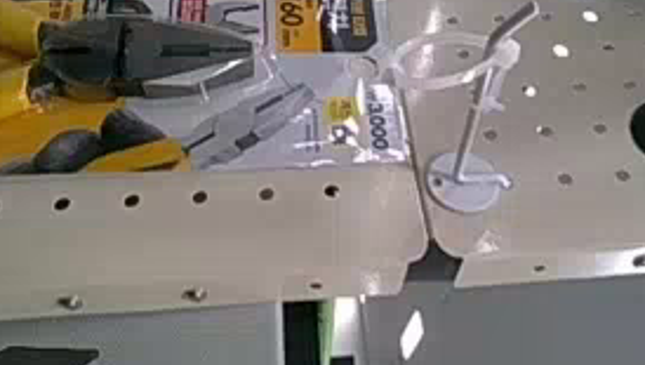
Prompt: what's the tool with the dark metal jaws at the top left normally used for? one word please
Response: gripping

Prompt: Given the point at (x=467, y=182) and the printed card at (x=304, y=88), return the one farther from the camera.
Response: the point at (x=467, y=182)

Prompt: Depth to the yellow pliers at (x=67, y=88), please. [inches]
Response: about 6 inches

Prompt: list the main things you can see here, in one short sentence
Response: there are packaged pliers, printed labels, perforated beige shelves, and a metal rod with a white disc and a plastic loop.

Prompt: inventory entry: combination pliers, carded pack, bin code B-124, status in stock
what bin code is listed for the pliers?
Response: bin code B-124

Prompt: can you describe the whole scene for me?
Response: it looks like a store display with beige metal shelves full of round holes. packaged hand tools with yellow handles are on the left, and a metal rod with a round white base and a clear plastic loop is on the right. below the shelf edge there's a grey area with some dark gaps.

Prompt: I'd like the distance from the camera to point (x=342, y=288). [inches]
Response: about 9 inches

Prompt: Identify the one closer to the camera: point (x=222, y=222) or point (x=330, y=1).
Response: point (x=330, y=1)

